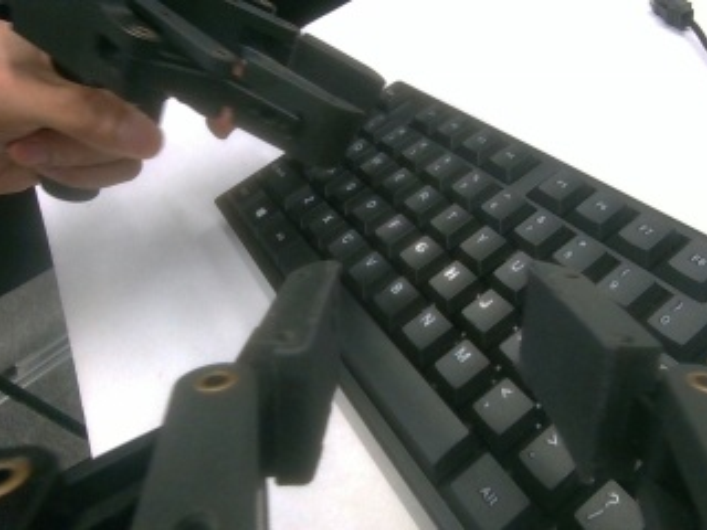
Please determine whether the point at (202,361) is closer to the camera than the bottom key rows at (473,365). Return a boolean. False
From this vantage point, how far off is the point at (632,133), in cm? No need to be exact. Approximately 22 centimeters.
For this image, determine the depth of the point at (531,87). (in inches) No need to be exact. Approximately 11 inches.
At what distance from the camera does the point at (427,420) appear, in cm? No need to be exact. Approximately 14 centimeters.
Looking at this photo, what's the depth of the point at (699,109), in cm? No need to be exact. Approximately 22 centimeters.
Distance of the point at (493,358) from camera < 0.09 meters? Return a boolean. False
